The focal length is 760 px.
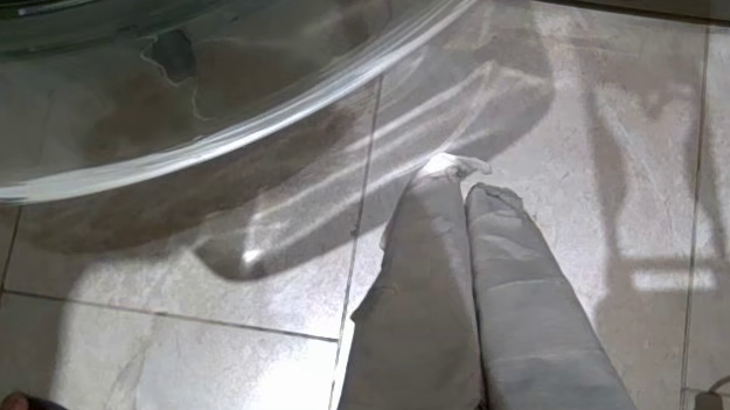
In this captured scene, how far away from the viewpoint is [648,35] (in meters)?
0.803

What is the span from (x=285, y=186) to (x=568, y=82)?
311 millimetres

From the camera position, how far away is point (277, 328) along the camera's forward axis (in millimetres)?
745

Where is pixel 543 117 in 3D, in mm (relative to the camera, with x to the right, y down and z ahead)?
(183, -91, 784)

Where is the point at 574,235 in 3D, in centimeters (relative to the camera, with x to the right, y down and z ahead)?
(20.8, 2.9, 75.6)

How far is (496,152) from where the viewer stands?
77.8cm

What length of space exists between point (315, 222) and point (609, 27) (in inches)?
14.61

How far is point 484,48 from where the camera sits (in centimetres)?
80.2

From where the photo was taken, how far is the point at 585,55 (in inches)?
31.44

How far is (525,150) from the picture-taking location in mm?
777

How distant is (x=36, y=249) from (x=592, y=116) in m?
0.576

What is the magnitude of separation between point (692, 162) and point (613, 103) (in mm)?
100

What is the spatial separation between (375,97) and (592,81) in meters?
0.227

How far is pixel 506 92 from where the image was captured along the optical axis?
791 mm

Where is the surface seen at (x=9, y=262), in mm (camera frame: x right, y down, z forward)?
(-351, 56, 764)

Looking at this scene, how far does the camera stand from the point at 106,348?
744mm

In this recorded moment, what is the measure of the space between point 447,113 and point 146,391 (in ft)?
1.332

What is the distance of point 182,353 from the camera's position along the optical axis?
2.433ft
